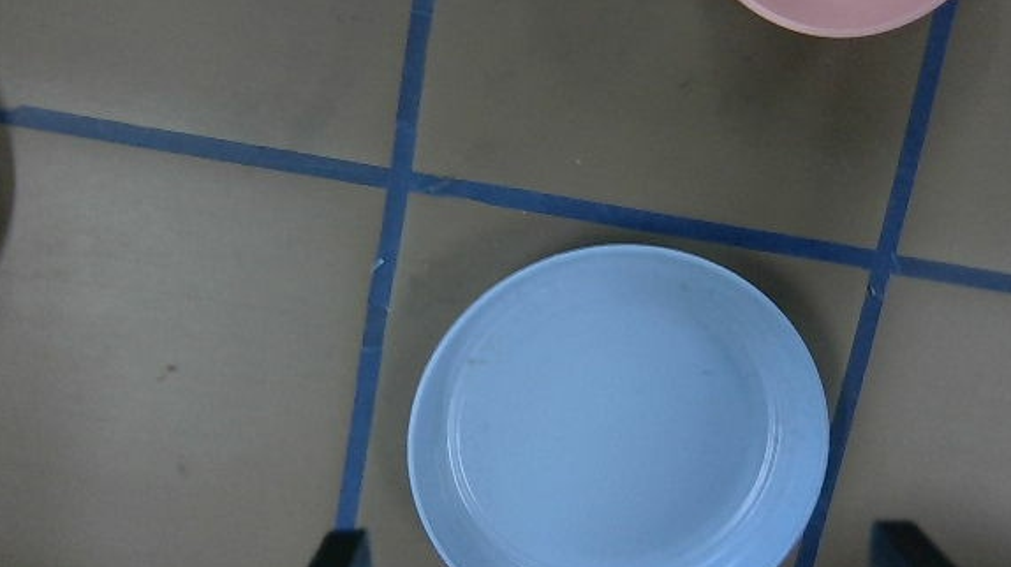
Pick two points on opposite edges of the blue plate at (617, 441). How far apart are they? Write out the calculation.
Real size ≈ 20.3 cm
Opposite edges: (407, 443), (828, 443)
Size in the image = 828 − 407 = 421 px
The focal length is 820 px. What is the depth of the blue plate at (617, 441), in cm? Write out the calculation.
Distance = focal length × real size / size in the image = 820 × 20.3 / 421 = 39.5 cm
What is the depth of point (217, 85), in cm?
37.7
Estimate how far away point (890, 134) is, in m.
0.393
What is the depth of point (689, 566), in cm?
42.3
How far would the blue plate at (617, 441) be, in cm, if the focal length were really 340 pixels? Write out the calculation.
Distance = focal length × real size / size in the image = 340 × 20.3 / 421 = 16.4 cm
